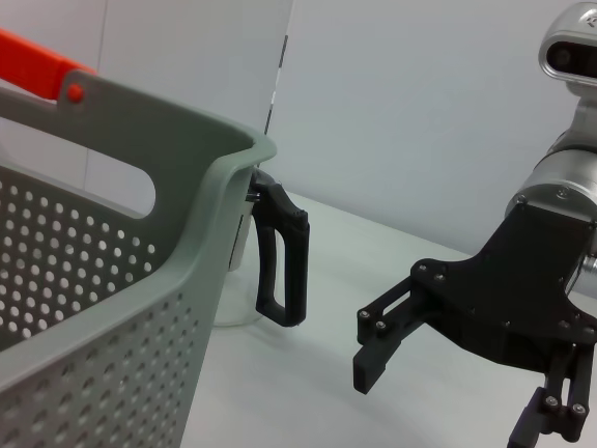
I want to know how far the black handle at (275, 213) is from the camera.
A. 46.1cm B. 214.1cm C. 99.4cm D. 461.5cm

A.

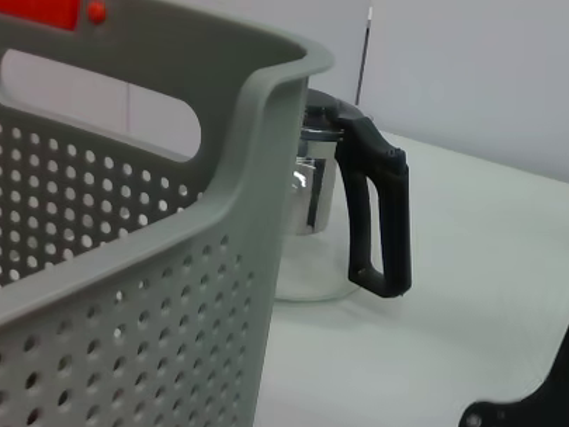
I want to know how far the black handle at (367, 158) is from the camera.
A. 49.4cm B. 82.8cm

A.

